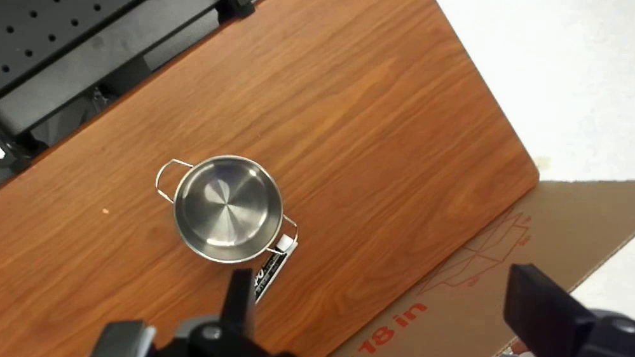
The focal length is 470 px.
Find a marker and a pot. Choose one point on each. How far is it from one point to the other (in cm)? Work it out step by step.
Marker: pixel (272, 272), depth ≈ 48.0 cm
Pot: pixel (228, 206), depth ≈ 46.7 cm
Gap across the image ≈ 8.0 cm
Depth gap = 48.0 - 46.7 = 1.3 cm
Total distance = sqrt(gap across the image^2 + depth gap^2) = sqrt(8.0^2 + 1.3^2) = 8.1 cm
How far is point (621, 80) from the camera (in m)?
1.39
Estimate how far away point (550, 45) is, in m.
1.34
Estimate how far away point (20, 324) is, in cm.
44.7
